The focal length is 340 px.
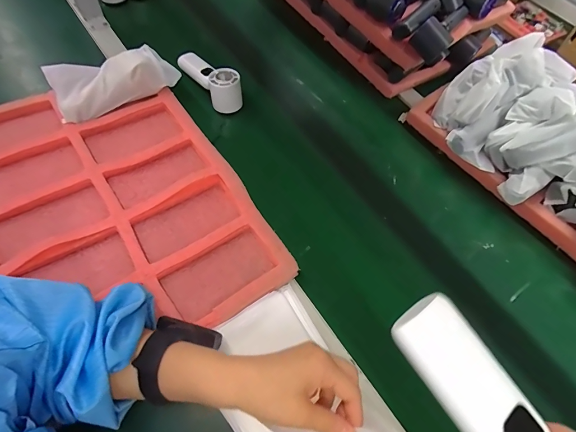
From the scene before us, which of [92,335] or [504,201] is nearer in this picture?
[92,335]

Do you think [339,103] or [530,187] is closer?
[530,187]

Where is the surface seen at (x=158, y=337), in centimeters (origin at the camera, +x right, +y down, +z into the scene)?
(-12.3, 11.6, 32.7)

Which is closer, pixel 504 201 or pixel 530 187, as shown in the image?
pixel 530 187

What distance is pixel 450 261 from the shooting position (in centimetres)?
53.6

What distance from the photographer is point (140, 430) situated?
0.36 meters

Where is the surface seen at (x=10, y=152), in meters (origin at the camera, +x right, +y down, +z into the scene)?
(-0.396, -0.091, 0.489)

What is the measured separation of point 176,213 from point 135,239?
0.213ft

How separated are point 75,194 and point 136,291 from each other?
0.23 metres

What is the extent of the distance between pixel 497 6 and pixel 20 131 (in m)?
0.89

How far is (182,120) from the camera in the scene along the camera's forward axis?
1.809 feet

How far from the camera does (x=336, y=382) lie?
0.977ft

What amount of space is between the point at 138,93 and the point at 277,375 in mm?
502

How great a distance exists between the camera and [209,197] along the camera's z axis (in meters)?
0.51

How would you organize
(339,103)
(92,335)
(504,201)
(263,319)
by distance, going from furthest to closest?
(339,103)
(504,201)
(263,319)
(92,335)

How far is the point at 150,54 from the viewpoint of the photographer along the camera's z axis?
1.886 ft

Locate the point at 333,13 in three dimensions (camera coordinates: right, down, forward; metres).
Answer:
(0.097, -0.432, 0.732)

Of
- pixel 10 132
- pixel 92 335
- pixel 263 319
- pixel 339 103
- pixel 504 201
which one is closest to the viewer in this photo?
pixel 92 335

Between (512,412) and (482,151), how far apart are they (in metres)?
0.51

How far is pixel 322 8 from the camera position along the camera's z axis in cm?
74.8

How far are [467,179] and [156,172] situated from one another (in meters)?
0.54

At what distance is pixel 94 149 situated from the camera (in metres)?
0.51

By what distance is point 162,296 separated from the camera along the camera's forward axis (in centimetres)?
42.4
